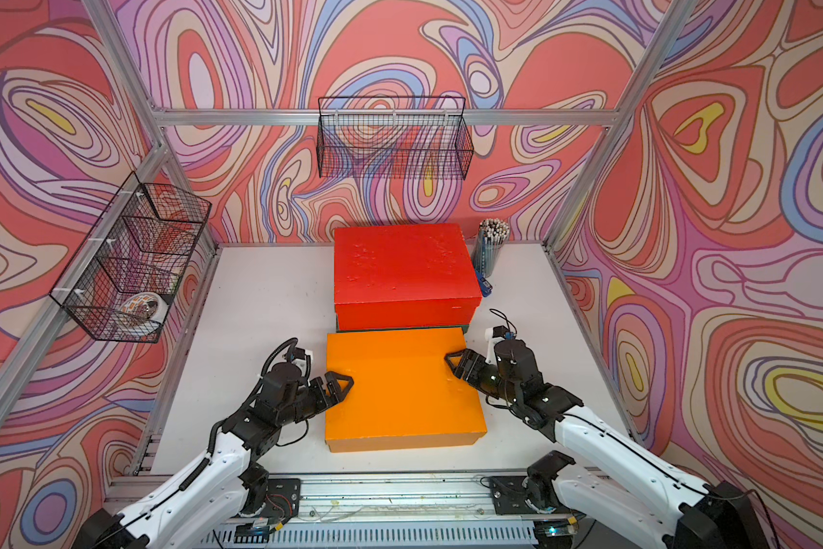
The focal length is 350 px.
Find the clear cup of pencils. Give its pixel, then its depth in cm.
(493, 235), 100.1 cm
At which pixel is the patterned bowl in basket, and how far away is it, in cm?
(142, 313), 70.9 cm
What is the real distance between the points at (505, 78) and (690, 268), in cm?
58.1
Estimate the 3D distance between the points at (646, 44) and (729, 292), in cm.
57.4
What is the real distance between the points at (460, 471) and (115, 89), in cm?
115.9
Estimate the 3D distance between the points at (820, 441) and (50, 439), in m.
1.231
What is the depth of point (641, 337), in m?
0.853
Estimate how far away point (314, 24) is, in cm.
78.6
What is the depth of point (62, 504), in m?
0.649
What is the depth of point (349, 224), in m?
1.213
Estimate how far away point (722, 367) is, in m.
0.662
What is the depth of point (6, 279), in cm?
55.2
